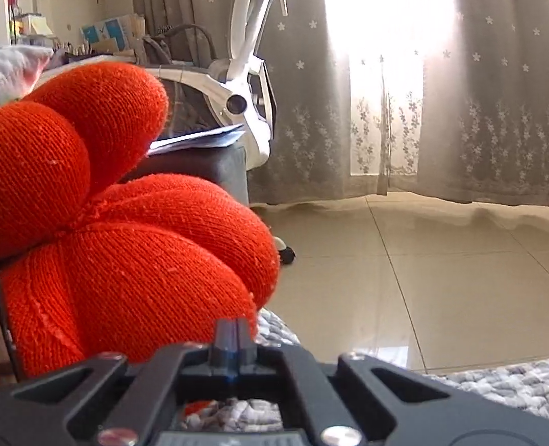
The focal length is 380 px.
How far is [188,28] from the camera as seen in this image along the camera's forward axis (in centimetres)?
120.5

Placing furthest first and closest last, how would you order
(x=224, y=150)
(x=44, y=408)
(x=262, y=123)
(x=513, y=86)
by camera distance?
(x=513, y=86) > (x=262, y=123) > (x=224, y=150) > (x=44, y=408)

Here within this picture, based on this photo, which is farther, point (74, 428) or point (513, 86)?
point (513, 86)

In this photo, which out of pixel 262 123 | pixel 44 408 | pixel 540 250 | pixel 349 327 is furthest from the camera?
pixel 540 250

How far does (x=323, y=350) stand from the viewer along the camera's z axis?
897 millimetres

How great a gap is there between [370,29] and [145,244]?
64.26 inches

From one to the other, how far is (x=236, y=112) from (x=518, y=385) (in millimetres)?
893

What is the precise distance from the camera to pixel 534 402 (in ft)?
0.719

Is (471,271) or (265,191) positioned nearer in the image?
(471,271)

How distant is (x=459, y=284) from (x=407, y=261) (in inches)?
8.74

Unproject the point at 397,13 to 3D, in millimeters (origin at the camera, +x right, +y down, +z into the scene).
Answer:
(571, -929, 1459)

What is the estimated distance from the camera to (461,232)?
1.455 metres

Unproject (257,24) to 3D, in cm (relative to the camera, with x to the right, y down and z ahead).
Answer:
(-3.5, -57.0, 99.5)

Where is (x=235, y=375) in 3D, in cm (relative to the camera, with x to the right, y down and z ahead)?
(-1.0, 4.4, 10.3)

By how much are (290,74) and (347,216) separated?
678 mm

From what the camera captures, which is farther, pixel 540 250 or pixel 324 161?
pixel 324 161

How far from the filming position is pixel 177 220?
0.291m

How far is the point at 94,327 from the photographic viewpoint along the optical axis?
0.643 feet

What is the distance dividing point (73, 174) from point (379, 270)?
3.752 ft

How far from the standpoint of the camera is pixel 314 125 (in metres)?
1.688

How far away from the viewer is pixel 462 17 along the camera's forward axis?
1378mm

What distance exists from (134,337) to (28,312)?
0.067 m

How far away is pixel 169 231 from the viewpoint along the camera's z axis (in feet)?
0.895
